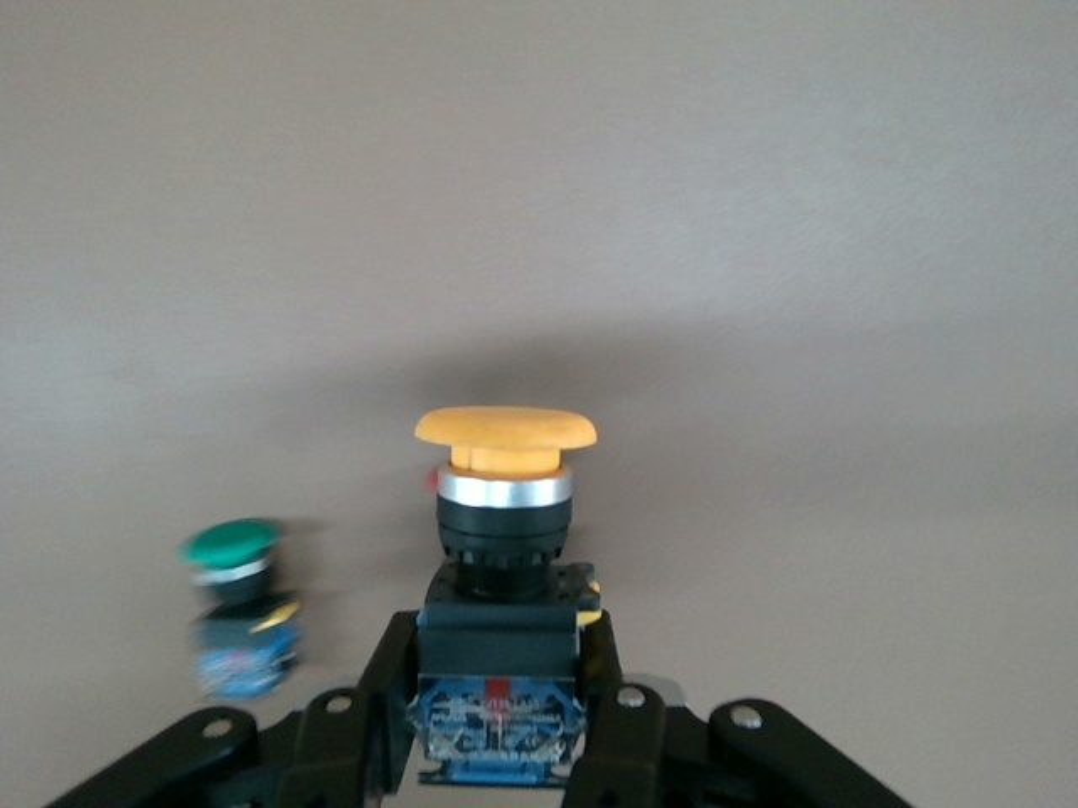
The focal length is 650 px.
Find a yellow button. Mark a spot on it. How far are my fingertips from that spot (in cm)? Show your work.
Where the fingertips would meet: at (499, 643), depth ≈ 16.4 cm
Yellow button: at (514, 441), depth ≈ 14.1 cm
Forward = object depth - fingertip depth = 14.1 - 16.4 = -2.3 cm
Right of the fingertips ≈ 0.5 cm
Down from the fingertips ≈ -5.2 cm
Distance = √(forward² + right² + down²) = √((-2.3)² + 0.5² + (-5.2)²) = 5.7 cm
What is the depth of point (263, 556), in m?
0.31
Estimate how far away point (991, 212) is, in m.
0.26
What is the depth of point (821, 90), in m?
0.26
